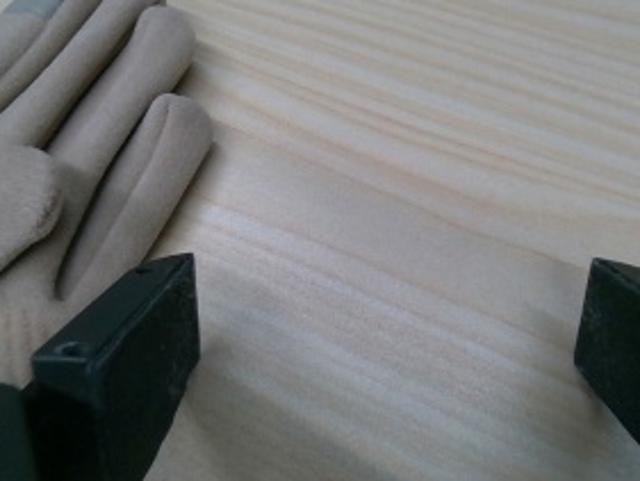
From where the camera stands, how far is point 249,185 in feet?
0.418

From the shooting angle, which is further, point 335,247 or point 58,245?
point 335,247

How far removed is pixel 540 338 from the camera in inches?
4.13

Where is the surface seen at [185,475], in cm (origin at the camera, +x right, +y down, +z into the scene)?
(-2.6, 4.5, 9.5)

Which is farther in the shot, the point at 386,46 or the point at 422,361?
the point at 386,46

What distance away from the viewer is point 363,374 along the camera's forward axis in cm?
10.3

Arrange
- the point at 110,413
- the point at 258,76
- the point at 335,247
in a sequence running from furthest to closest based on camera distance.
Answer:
1. the point at 258,76
2. the point at 335,247
3. the point at 110,413

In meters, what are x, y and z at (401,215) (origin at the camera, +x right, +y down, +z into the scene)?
(0.020, -0.006, 0.121)

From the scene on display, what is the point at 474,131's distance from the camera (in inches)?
5.24

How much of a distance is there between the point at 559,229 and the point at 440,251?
0.030m

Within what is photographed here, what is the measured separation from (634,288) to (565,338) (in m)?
0.035

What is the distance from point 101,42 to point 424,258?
0.101 m

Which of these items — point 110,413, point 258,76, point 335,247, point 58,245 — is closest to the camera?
point 110,413

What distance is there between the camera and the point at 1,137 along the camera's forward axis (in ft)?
0.385

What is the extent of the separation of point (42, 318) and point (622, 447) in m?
0.112

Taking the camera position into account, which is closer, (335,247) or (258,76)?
(335,247)

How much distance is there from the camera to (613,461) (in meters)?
0.093

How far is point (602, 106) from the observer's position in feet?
0.443

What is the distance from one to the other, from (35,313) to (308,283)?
0.054 metres

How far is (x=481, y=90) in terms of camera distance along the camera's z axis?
140 mm

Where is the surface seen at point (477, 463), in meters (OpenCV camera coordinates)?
(0.031, 0.043, 0.094)

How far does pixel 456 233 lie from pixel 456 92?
4.7 centimetres

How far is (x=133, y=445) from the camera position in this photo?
0.221ft
